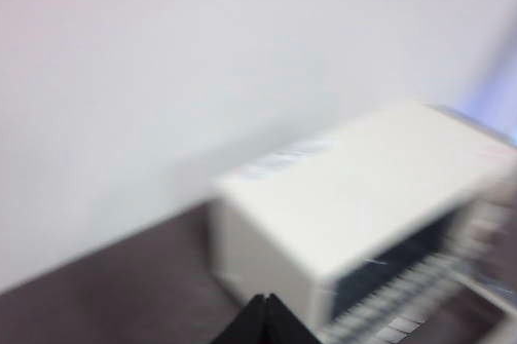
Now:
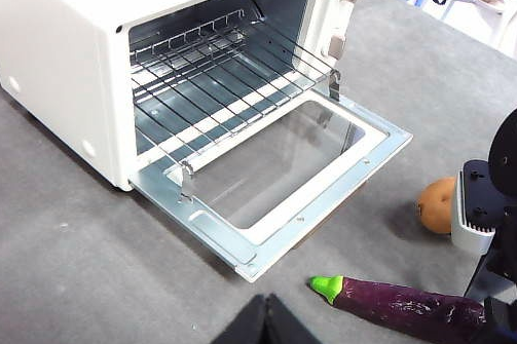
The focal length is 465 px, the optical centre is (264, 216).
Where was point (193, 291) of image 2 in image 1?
out of view
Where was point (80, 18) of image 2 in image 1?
[306, 273]
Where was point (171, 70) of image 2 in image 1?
hidden
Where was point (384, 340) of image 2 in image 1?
out of view
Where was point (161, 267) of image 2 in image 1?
out of view
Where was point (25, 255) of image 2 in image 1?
out of view
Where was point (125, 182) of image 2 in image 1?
out of view
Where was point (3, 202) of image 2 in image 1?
out of view
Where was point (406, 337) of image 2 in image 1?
out of view
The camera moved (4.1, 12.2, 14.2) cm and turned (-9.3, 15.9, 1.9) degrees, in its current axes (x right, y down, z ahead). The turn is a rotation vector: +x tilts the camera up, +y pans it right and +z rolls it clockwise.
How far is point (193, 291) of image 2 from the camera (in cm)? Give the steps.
Same point in image 1: out of view, so can't triangulate
Estimated depth ≈ 42.9 cm
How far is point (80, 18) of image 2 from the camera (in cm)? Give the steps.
Same point in image 1: (306, 273)
Lens distortion: small
Without the rotation = (306, 273) rotated by (9.3, -15.9, -1.9) degrees = (176, 198)
Disparity in y = 198 − 18 = 180 px
Pixels from centre = 198 − 216 = -18 px
Depth = (focal length × move down − pixels from centre × move ahead) / disparity = (465 × 12.2 − (-18) × 14.2) / 180 = (5673 − (-255.6)) / 180 = 5928.6 / 180 = 32.9 cm
